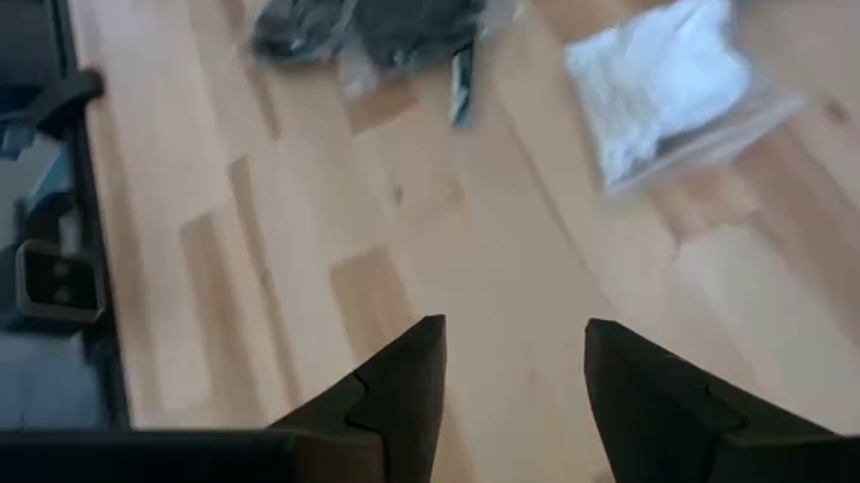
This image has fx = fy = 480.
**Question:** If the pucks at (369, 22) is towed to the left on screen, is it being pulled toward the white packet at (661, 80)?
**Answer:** no

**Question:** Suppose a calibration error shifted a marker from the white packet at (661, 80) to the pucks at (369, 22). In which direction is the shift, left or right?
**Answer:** left

